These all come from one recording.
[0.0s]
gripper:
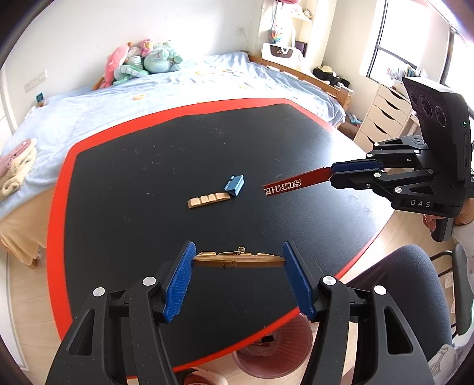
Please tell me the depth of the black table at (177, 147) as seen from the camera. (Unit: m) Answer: 0.323
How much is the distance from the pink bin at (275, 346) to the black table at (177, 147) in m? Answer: 0.656
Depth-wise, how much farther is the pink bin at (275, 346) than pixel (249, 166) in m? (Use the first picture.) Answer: 0.154
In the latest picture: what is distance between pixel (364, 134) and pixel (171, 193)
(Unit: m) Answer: 1.630
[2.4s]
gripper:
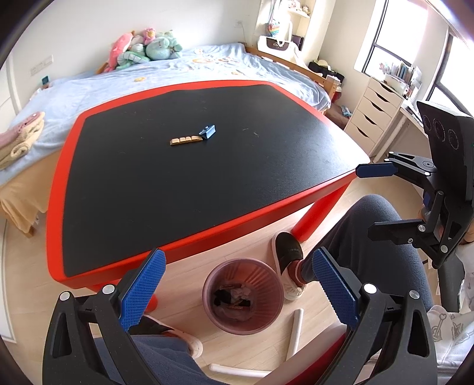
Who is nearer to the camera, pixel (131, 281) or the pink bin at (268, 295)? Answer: pixel (131, 281)
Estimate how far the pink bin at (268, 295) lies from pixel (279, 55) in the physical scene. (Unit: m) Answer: 1.908
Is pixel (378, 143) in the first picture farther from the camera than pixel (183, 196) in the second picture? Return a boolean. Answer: false
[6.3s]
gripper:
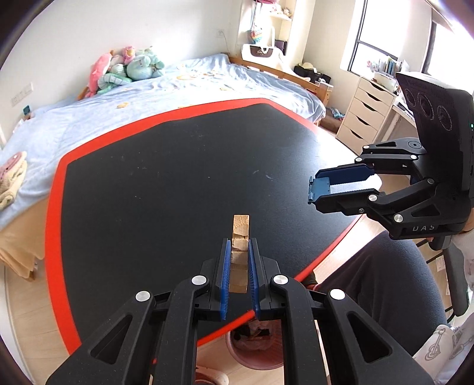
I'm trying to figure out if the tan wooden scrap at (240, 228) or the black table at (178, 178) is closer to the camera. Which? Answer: tan wooden scrap
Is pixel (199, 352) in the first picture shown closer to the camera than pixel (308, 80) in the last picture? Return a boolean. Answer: true
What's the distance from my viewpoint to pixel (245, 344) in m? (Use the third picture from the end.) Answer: 0.145
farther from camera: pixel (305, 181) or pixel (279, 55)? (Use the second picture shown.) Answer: pixel (279, 55)
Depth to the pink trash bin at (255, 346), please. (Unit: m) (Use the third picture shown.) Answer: 0.467
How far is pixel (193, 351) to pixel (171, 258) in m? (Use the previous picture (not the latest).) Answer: 0.424
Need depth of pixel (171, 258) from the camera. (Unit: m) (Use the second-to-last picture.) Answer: 0.212
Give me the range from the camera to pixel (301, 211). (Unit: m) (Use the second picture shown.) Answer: 0.863
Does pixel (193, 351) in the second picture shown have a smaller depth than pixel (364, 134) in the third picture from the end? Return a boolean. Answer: true
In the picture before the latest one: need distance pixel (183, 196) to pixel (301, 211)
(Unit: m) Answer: 0.732
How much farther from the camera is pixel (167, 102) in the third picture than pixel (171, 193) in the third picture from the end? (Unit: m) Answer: 0.398
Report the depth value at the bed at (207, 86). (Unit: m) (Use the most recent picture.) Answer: 0.832
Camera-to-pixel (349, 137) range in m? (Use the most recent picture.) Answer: 1.340
